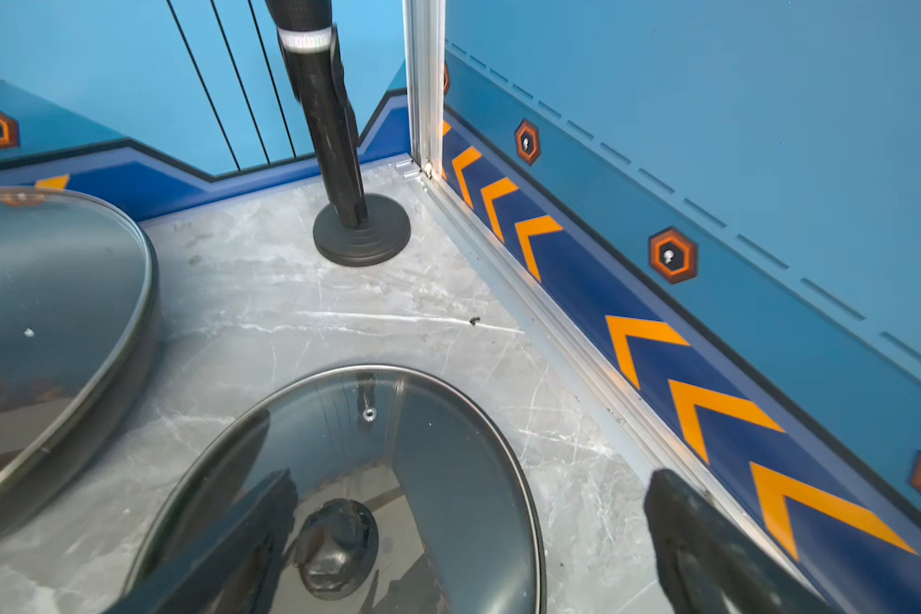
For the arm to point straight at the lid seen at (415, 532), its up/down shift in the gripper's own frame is 16.9 cm down.
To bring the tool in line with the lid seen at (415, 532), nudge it left.
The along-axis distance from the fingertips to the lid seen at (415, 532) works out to 9.1 cm.
